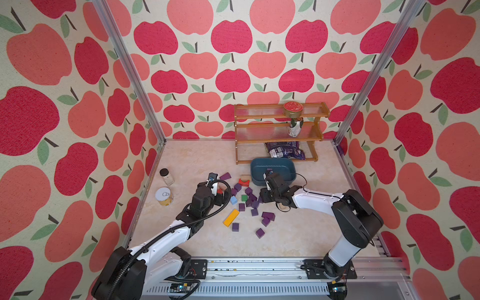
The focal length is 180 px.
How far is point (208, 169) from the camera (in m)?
1.087
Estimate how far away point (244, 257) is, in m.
0.785
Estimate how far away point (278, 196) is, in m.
0.755
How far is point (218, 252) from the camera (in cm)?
80.3
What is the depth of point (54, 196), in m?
0.542
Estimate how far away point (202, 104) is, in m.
1.067
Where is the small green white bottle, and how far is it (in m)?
(295, 125), 0.963 m
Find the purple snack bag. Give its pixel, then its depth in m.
(275, 149), 1.089 m
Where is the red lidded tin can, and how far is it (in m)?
(291, 109), 0.911 m
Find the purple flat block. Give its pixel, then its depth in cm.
(271, 216), 88.1 cm
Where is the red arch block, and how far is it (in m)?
(246, 184), 0.996 m
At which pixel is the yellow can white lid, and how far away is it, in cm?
(163, 195), 91.3 cm
